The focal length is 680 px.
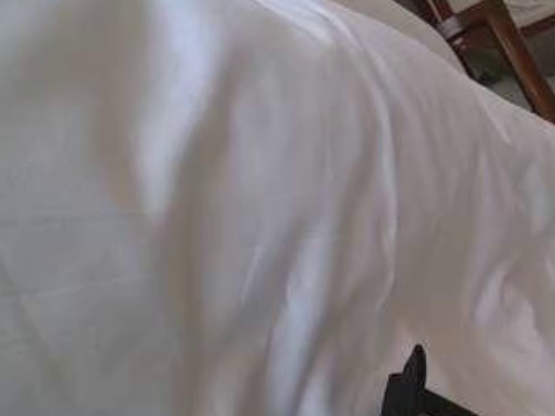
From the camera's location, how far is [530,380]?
1.232 ft

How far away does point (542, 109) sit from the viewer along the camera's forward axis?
155.7 cm

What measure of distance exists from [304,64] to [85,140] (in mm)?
97

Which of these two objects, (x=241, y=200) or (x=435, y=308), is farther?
(x=435, y=308)

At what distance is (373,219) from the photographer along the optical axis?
0.252 meters

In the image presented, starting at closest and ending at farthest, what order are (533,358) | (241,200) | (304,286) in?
1. (241,200)
2. (304,286)
3. (533,358)

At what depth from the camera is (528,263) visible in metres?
0.489

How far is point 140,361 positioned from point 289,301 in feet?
0.206

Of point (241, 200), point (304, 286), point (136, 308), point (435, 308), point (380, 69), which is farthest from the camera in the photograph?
point (435, 308)

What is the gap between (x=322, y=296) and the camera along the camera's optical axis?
224mm

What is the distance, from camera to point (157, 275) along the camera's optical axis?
16.3 centimetres

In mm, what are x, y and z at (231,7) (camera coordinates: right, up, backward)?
(-13, 59, -211)

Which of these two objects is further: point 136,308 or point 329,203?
point 329,203

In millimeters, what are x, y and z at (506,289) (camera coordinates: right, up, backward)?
(149, -53, -424)

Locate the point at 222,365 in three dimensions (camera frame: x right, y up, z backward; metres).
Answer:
(-0.014, -0.042, -0.181)

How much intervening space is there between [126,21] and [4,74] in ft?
0.141

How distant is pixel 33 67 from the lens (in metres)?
0.146

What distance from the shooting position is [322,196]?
22.4 centimetres

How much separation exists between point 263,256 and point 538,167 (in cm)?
38.7

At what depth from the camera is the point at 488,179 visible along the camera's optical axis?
383 millimetres

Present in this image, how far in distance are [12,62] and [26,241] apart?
0.035m

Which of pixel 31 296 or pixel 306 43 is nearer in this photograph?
pixel 31 296

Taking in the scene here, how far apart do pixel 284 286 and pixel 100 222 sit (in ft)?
0.233
